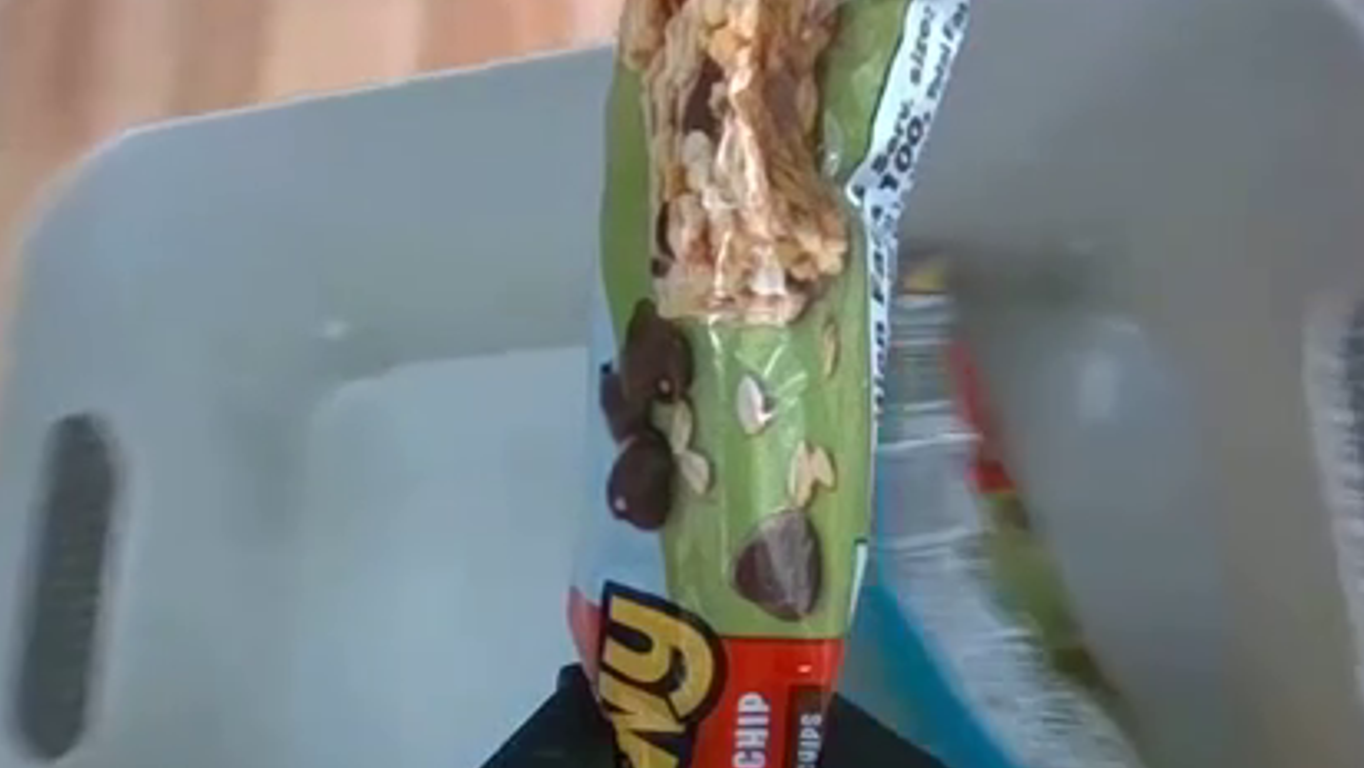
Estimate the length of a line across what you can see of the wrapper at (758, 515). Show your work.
Actual size ~ 2.3 cm
Edges: (586, 490), (867, 532)
Apparent size = sqrt((867 - 586)**2 + (532 - 490)**2) = 284 px
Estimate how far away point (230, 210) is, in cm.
18.2
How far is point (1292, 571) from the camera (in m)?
0.155
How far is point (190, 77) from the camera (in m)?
0.284
